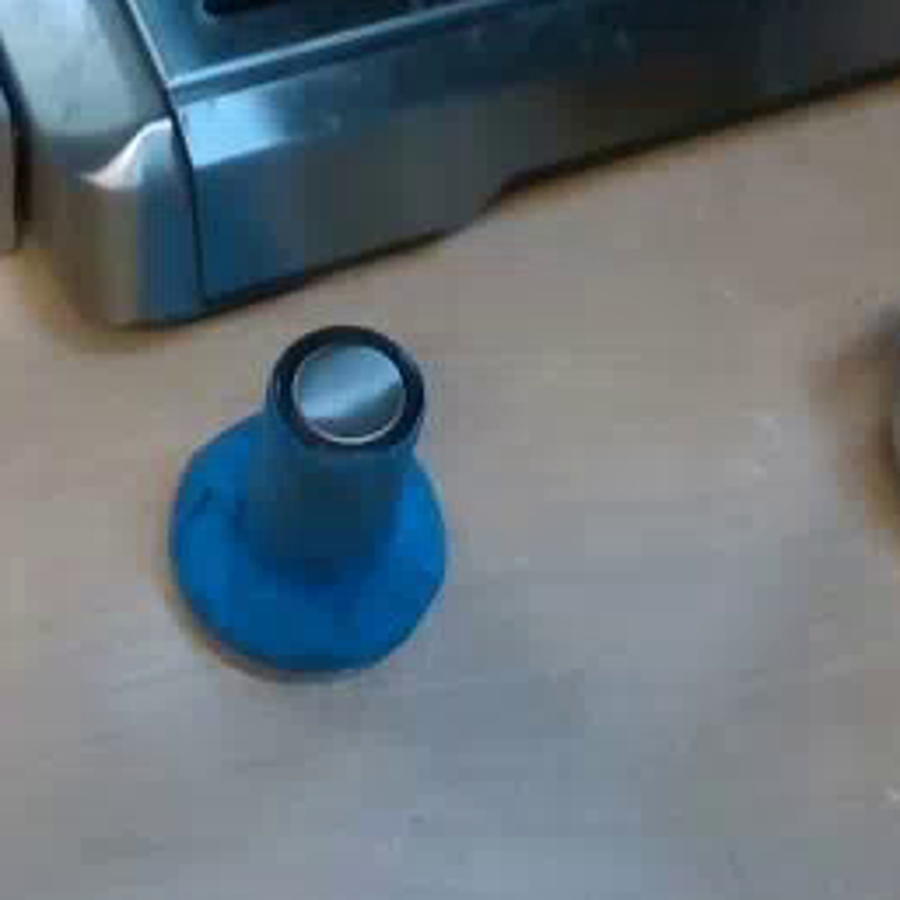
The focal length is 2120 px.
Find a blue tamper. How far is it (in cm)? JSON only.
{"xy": [306, 534], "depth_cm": 35.7}
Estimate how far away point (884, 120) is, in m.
0.46
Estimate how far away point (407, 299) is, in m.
0.43
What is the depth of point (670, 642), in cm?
39.4
